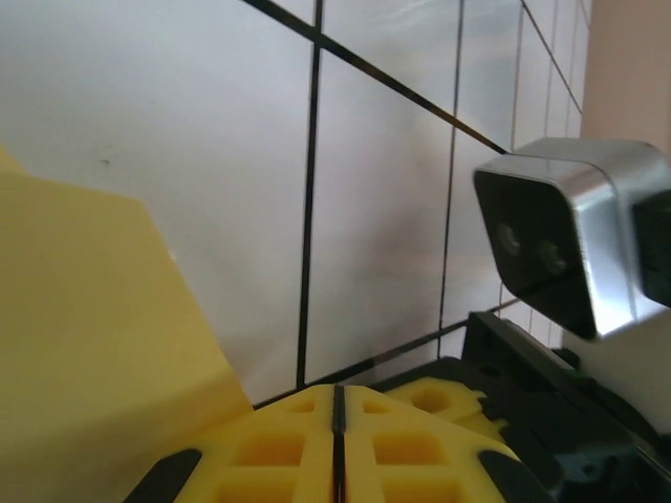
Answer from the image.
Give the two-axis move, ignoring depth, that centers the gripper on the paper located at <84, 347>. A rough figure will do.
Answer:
left by 39 mm; up by 32 mm
